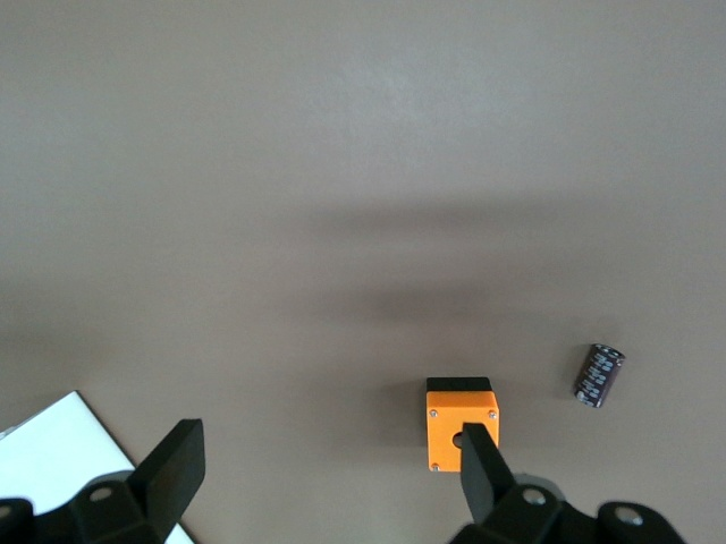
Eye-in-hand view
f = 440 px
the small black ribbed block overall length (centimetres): 6.6
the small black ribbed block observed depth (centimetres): 45.4
